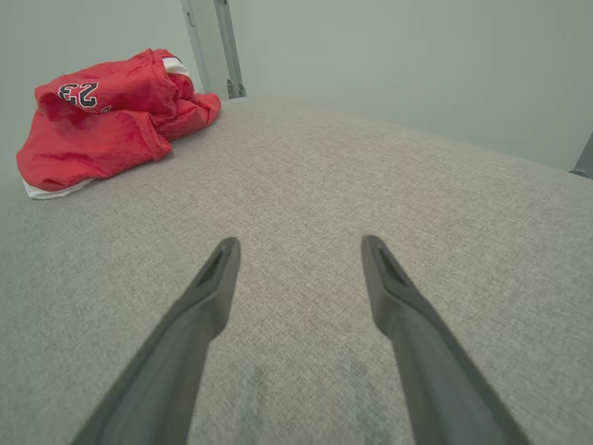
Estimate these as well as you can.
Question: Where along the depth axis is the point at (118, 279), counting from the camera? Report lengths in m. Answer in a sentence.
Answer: In camera coordinates, the point at (118, 279) has a depth of 0.215 m.

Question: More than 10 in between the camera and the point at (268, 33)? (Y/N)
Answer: Y

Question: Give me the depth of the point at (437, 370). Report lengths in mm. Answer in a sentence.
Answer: The camera sees the point at (437, 370) at a depth of 64 mm.

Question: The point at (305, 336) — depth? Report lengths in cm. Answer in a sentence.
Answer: The depth of the point at (305, 336) is 16.2 cm.

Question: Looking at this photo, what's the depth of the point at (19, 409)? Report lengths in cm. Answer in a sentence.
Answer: In this image, the depth of the point at (19, 409) is roughly 16.0 cm.

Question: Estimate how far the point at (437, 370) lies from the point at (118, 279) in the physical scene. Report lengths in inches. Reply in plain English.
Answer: Straight-line distance, the point at (118, 279) to the point at (437, 370): 8.6 in.

